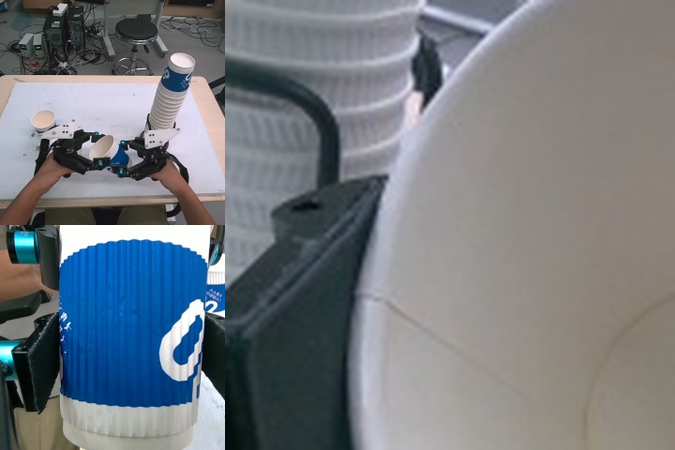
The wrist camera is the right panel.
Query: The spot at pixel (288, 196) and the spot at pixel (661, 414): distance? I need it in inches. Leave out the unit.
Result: 7.4
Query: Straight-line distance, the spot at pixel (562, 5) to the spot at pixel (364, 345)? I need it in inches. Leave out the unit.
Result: 1.7
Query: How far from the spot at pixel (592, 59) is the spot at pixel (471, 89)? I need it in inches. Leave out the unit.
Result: 0.6
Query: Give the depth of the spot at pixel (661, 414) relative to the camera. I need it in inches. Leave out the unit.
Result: 4.1
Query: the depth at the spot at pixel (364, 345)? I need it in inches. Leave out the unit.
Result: 3.4
